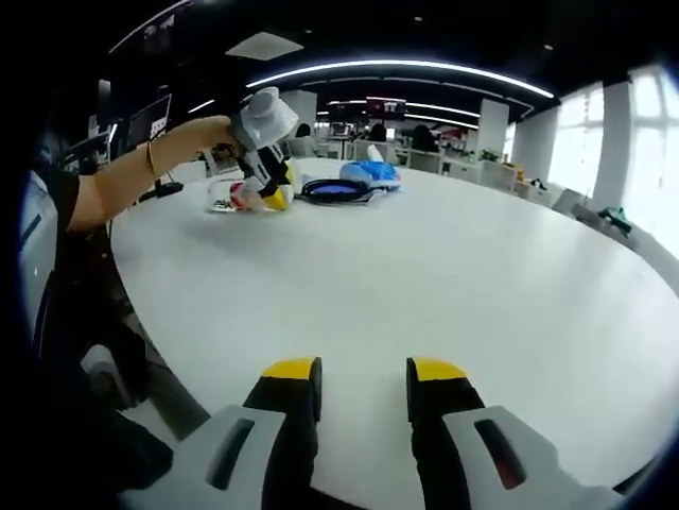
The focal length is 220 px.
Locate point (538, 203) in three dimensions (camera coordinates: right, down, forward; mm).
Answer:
(2579, -798, 2395)

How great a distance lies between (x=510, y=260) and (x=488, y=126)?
5.875 meters

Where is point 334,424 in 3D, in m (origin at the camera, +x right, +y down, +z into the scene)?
(-0.013, 0.090, 0.098)

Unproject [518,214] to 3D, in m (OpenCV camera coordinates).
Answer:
(0.499, -0.141, 0.565)

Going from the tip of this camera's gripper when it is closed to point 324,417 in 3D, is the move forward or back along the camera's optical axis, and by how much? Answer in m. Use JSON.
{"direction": "back", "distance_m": 0.026}

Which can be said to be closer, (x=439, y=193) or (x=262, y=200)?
(x=262, y=200)

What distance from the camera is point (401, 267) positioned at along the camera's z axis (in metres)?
0.245

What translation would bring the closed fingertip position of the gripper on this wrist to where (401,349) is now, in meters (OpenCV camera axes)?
(0.019, 0.008, 0.021)

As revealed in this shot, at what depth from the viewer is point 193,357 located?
117mm

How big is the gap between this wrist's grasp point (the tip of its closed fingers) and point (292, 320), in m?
0.073

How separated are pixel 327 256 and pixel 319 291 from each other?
0.206ft

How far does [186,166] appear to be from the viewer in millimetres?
1601

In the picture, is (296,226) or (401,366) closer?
(401,366)

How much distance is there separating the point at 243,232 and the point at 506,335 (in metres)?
0.345

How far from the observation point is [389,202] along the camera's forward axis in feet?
1.531

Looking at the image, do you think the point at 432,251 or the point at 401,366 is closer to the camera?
the point at 401,366

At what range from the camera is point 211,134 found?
230mm

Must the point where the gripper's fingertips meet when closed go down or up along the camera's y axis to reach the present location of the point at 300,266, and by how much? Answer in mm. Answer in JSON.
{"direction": "up", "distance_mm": 48}

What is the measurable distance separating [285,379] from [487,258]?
0.295 m

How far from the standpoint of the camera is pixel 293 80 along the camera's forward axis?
13.070 feet

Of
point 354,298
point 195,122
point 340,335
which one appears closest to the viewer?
point 340,335

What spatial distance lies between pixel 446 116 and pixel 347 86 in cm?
249.7

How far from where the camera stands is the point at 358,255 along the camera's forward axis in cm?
26.0

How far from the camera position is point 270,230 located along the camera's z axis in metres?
0.307

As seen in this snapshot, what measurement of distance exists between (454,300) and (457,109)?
5877mm

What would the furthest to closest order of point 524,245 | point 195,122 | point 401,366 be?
1. point 524,245
2. point 195,122
3. point 401,366

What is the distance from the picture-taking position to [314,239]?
288mm
